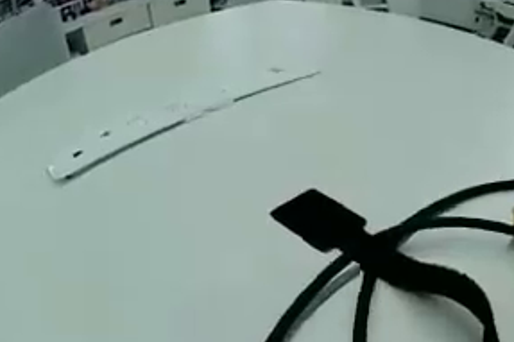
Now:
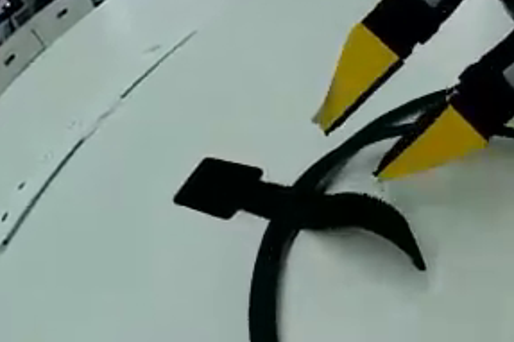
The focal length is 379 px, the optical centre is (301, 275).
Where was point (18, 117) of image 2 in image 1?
[109, 76]
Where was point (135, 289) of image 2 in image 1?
[204, 278]
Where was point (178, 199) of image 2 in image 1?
[274, 214]
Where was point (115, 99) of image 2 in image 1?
[226, 99]
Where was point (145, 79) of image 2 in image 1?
[261, 94]
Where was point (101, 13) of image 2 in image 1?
[215, 20]
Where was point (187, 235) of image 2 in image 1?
[276, 249]
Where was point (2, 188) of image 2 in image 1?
[80, 129]
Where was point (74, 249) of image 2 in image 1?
[145, 215]
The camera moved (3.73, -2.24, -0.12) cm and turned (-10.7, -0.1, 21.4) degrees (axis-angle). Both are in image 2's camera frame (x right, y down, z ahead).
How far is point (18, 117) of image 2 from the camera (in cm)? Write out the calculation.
Same point in image 1: (109, 76)
Lens distortion: too large to triangulate
Depth ~ 41.8 cm
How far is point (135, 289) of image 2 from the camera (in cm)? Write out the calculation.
Same point in image 1: (204, 278)
Lens distortion: too large to triangulate
Depth ~ 18.8 cm
